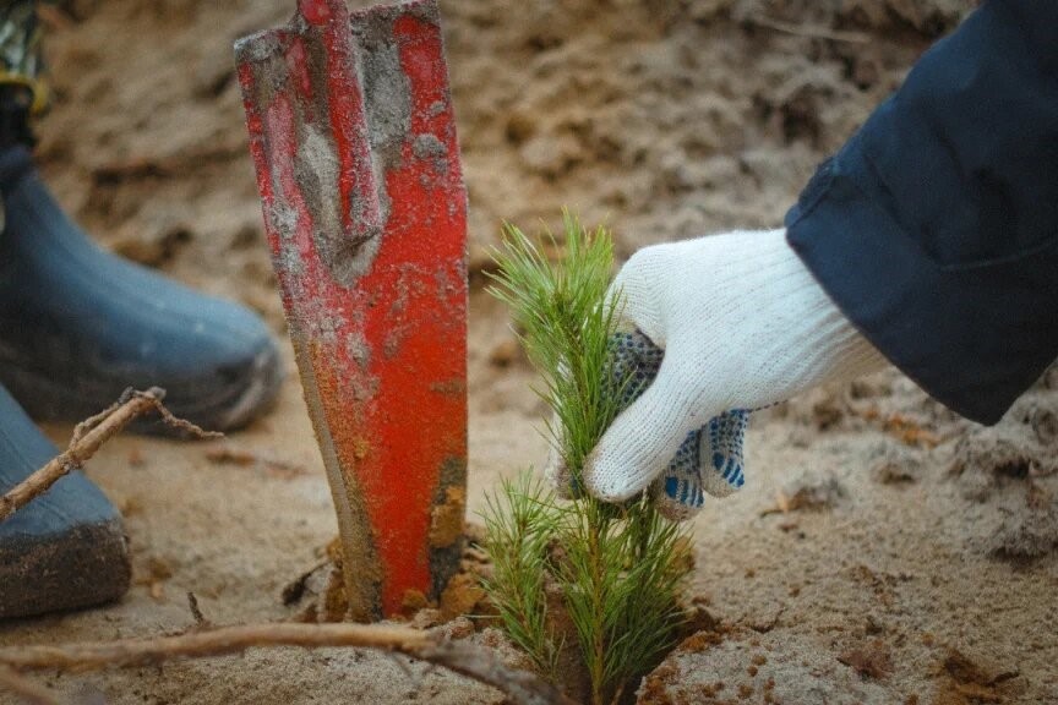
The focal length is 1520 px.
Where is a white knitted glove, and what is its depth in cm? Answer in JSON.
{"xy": [716, 358], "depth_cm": 71.4}
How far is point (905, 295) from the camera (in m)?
0.694
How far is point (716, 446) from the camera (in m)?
0.769
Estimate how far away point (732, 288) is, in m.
0.722
